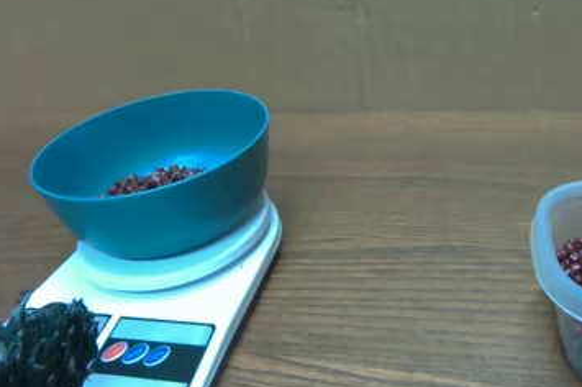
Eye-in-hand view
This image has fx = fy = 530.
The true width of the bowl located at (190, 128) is 14 cm.
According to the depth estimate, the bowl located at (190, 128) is 46 cm from the camera.
